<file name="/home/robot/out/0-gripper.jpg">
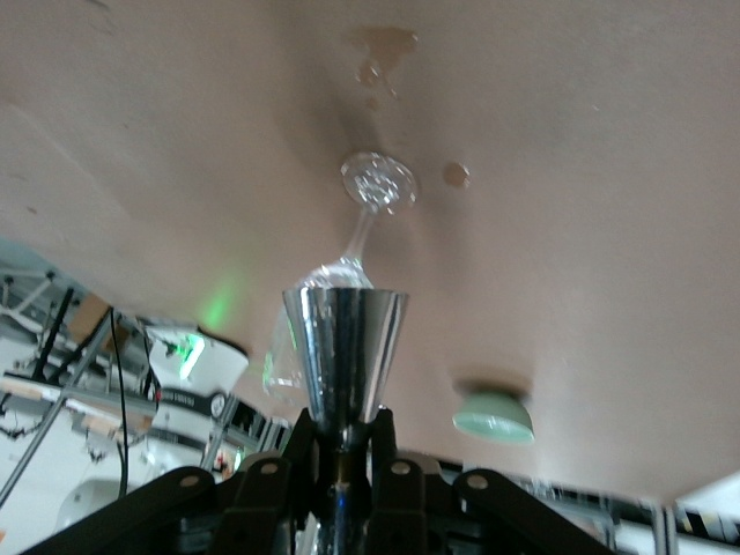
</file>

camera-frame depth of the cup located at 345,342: 0.130 m
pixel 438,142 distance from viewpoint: 0.333 m
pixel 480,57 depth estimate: 0.270 m
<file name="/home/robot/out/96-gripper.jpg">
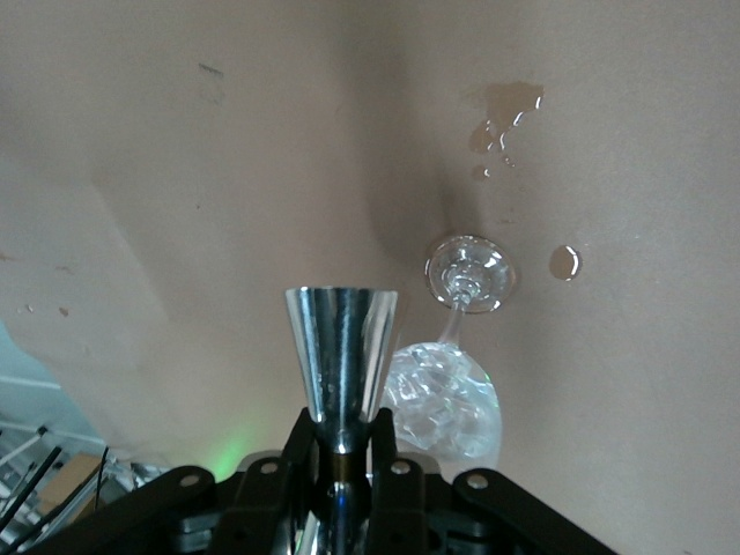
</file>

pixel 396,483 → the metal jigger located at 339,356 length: 0.037 m
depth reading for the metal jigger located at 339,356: 0.128 m
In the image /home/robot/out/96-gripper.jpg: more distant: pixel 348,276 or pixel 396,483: pixel 348,276
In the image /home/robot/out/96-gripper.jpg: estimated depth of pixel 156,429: 0.664 m
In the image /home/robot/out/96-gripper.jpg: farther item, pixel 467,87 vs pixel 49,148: pixel 49,148
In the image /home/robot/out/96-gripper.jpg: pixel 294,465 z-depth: 0.122 m
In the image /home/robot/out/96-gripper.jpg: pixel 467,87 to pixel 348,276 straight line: 0.177 m
